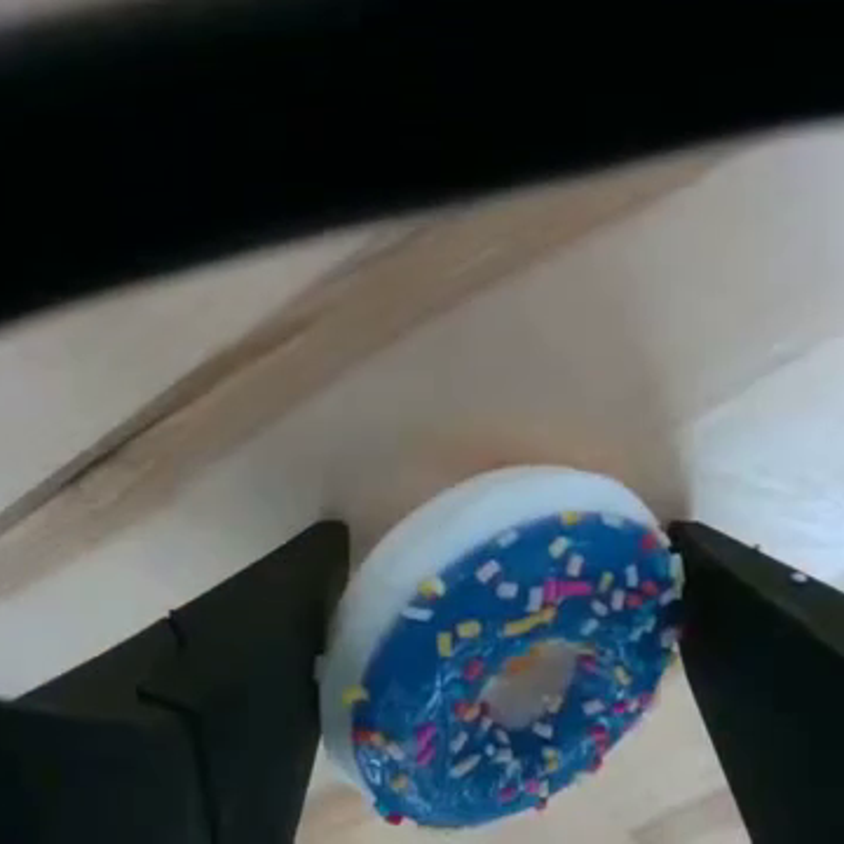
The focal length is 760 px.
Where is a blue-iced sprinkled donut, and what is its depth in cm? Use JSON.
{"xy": [505, 657], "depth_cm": 8.7}
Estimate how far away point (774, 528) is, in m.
0.101
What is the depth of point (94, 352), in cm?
8.5
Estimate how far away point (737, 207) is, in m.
0.076
